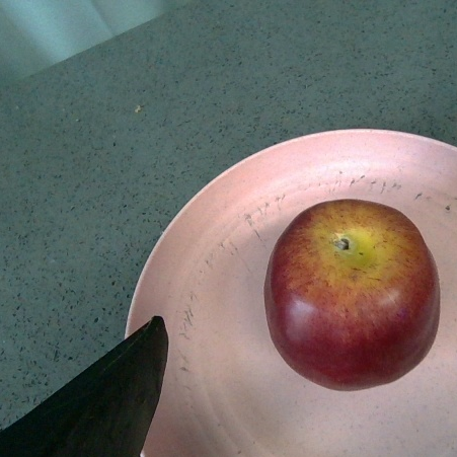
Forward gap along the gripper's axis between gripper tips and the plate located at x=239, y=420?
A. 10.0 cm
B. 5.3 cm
B
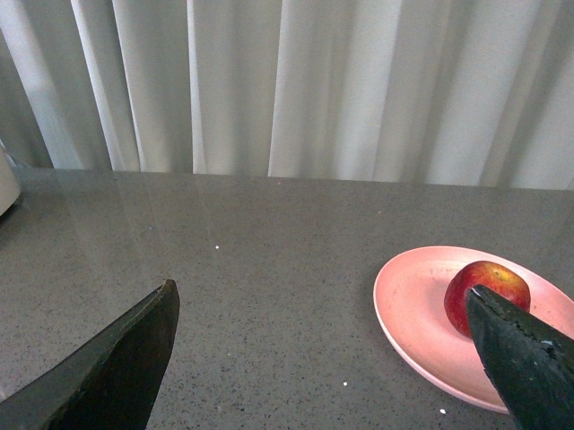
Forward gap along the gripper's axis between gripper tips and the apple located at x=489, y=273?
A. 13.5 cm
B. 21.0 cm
B
